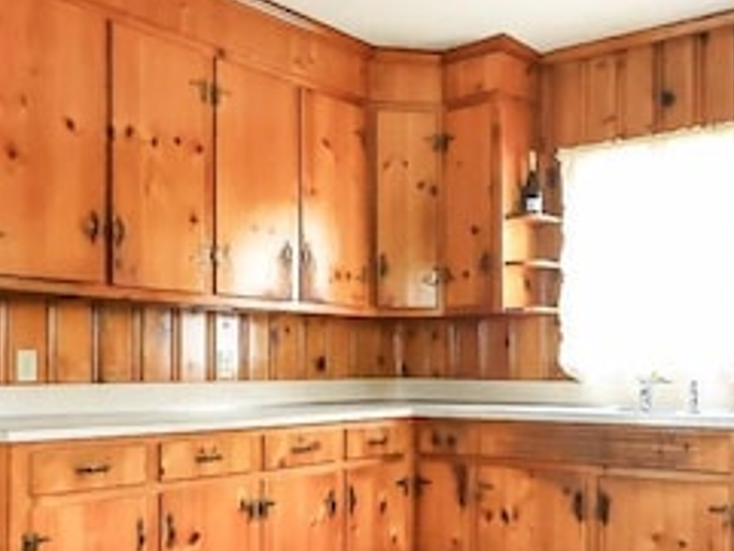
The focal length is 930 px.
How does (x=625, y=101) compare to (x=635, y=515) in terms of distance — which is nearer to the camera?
(x=635, y=515)

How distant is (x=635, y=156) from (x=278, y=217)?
63.0 inches

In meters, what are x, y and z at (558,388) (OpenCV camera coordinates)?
(0.91, 0.53, 4.27)

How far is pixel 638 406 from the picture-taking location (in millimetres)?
3900

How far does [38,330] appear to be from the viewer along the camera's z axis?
11.4ft

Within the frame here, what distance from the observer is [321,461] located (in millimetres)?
3737

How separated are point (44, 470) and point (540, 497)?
193 cm

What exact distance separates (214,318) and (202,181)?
2.06ft

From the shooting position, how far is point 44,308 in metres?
3.49

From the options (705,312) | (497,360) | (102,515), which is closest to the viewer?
(102,515)

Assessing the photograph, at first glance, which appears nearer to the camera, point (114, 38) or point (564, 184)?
point (114, 38)

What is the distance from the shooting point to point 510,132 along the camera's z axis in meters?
4.35

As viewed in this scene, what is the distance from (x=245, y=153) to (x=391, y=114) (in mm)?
901

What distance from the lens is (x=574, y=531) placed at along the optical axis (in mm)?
3617

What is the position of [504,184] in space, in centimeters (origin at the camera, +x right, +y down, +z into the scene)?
(65, -41, 430)

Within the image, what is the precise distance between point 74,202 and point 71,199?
0.6 inches

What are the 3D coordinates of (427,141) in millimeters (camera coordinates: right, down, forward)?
(310, -631, 4522)

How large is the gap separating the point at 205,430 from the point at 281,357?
1.11 meters

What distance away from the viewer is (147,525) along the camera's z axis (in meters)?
3.11

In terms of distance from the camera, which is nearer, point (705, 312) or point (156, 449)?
point (156, 449)

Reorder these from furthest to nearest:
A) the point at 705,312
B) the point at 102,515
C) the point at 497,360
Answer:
the point at 497,360 > the point at 705,312 > the point at 102,515

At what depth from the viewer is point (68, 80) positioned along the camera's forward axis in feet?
10.9

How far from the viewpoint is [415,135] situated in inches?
178
